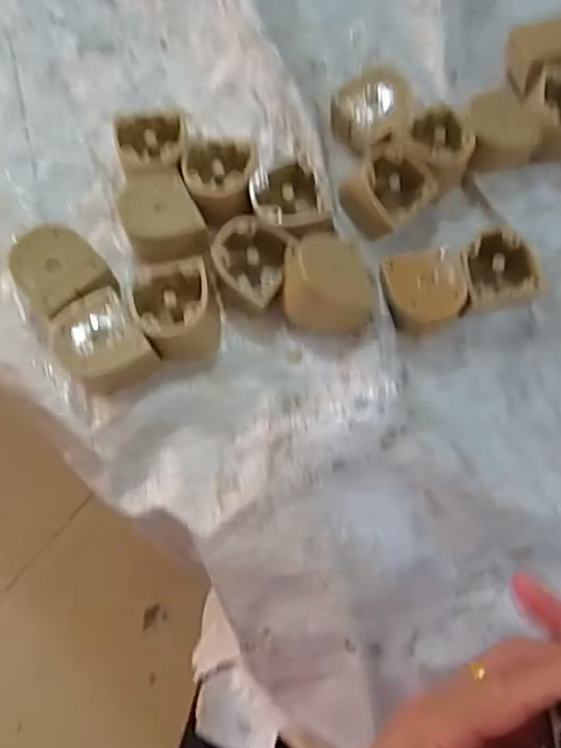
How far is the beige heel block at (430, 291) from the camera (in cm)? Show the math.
Opposite edges: (384, 291), (470, 292)
Physical size ≈ 5.3 cm
Size in pixels = sqrt((470 - 384)^2 + (292 - 291)^2) = 86 px
Focal length ≈ 630 px
Distance from the camera = focal length * physical size / size in pixels = 630 * 5.3 / 86 = 38.8 cm
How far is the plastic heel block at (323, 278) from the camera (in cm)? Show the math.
Opposite edges: (327, 233), (327, 337)
Physical size ≈ 6.3 cm
Size in pixels = 337 - 233 = 104 px
Distance from the camera = focal length * physical size / size in pixels = 630 * 6.3 / 104 = 38.2 cm
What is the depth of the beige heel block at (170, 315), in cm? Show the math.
Opposite edges: (176, 260), (176, 362)
Physical size ≈ 6.2 cm
Size in pixels = 362 - 260 = 102 px
Distance from the camera = focal length * physical size / size in pixels = 630 * 6.2 / 102 = 38.3 cm
